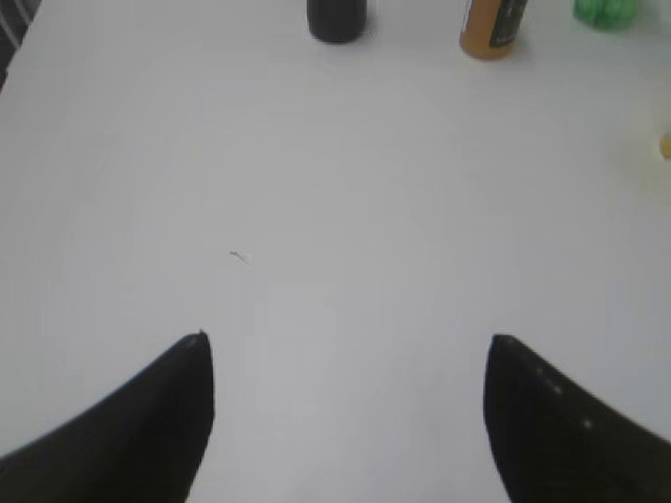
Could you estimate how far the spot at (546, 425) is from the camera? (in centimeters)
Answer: 8.8 centimeters, roughly.
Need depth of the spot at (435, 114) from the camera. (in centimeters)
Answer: Roughly 46.9 centimeters from the viewpoint.
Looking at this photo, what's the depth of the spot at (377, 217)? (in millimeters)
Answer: The depth is 398 millimeters.
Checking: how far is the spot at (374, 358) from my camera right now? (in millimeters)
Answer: I'd say 332 millimeters.
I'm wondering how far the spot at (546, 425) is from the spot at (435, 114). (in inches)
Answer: The distance is about 16.2 inches.
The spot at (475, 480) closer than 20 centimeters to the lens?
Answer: Nope.
